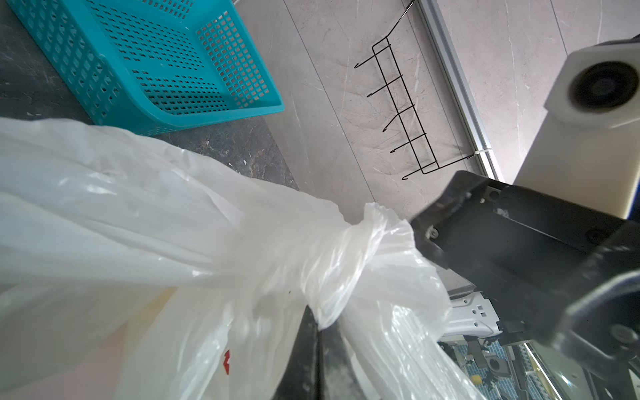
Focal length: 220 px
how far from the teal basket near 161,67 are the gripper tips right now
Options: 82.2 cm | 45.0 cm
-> 45.0 cm
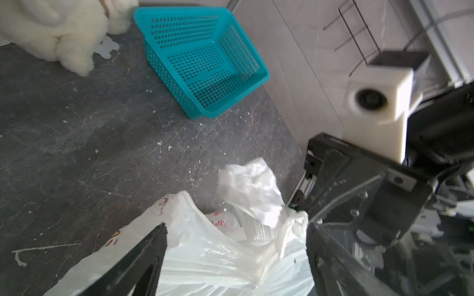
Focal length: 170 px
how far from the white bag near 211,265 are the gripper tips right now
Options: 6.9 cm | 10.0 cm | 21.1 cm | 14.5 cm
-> 6.9 cm
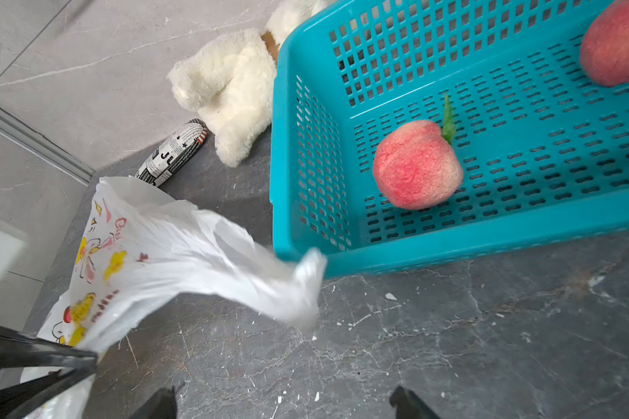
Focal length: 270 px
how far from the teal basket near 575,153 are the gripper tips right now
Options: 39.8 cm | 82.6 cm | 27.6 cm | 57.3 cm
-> 27.6 cm
